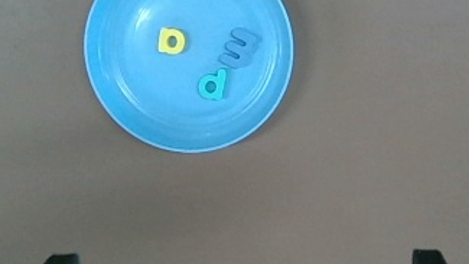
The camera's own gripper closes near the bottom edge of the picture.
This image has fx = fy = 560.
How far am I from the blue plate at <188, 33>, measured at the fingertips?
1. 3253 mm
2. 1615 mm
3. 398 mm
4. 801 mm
3. 398 mm
